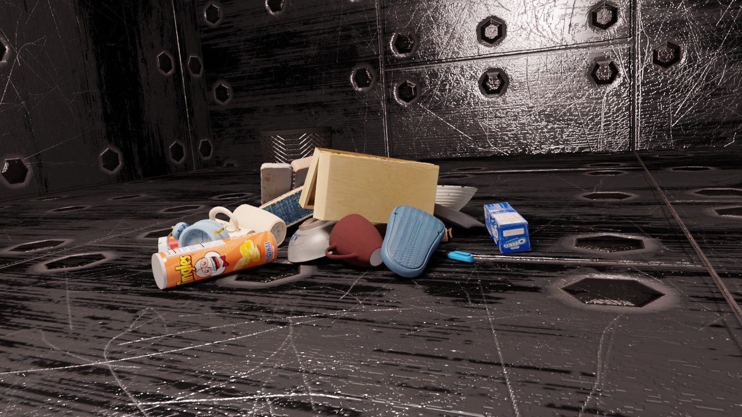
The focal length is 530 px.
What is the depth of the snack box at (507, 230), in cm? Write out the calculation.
Edges: (503, 202), (509, 253)
True size across the view ≈ 10.2 cm
Size in pixels = sqrt((509 - 503)^2 + (253 - 202)^2) = 51 px
Distance = focal length * true size / size in pixels = 530 * 10.2 / 51 = 106.0 cm
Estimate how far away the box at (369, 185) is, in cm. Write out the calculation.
Edges: (304, 182), (435, 200)
True size across the view ≈ 26.0 cm
Size in pixels = sqrt((435 - 304)^2 + (200 - 182)^2) = 132 px
Distance = focal length * true size / size in pixels = 530 * 26.0 / 132 = 104.4 cm
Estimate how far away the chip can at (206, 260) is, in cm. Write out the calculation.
Edges: (152, 273), (276, 244)
True size across the view ≈ 22.7 cm
Size in pixels = sqrt((276 - 152)^2 + (273 - 244)^2) = 127 px
Distance = focal length * true size / size in pixels = 530 * 22.7 / 127 = 94.7 cm
